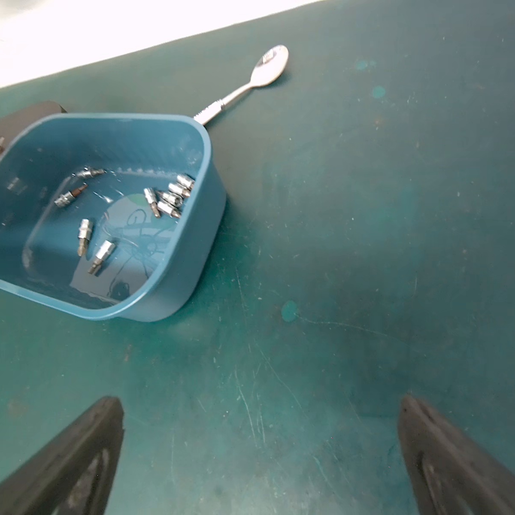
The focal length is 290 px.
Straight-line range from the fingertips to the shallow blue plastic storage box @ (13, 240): 33.0 centimetres.
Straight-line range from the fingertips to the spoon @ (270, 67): 34.7 centimetres.
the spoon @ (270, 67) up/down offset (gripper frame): 11.8 centimetres up.
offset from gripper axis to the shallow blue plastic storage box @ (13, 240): 25.1 centimetres to the left / 3.6 centimetres down.
